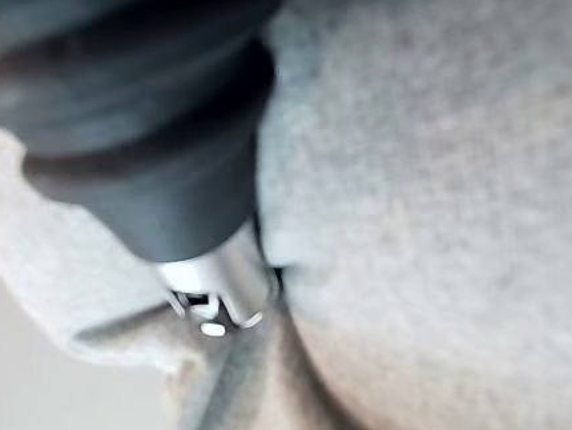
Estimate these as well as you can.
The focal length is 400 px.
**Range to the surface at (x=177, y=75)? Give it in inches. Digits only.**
2.0

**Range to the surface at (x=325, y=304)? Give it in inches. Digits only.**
3.2

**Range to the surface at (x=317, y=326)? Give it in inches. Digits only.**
3.3

